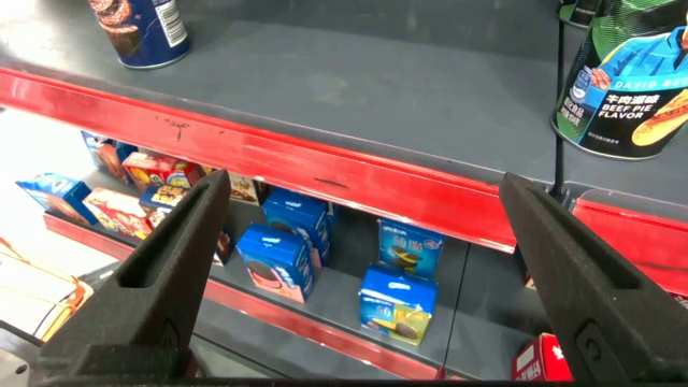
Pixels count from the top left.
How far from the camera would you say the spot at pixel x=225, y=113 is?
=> around 276mm
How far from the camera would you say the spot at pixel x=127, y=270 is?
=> around 77mm
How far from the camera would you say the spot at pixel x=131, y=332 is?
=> around 64mm
